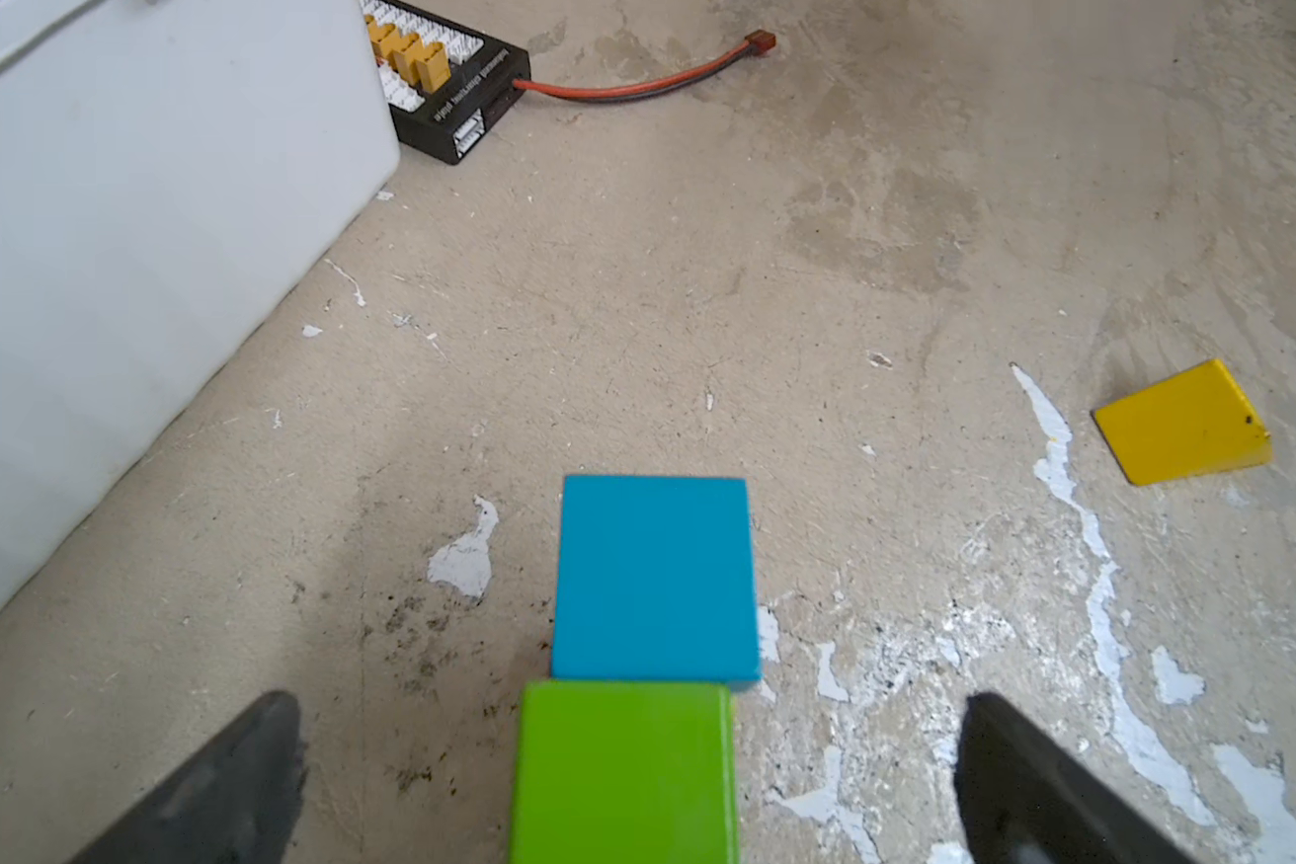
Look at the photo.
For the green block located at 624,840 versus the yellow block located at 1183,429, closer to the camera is the green block.
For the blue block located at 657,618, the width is 30 mm.
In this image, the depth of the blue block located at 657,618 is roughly 98 mm.
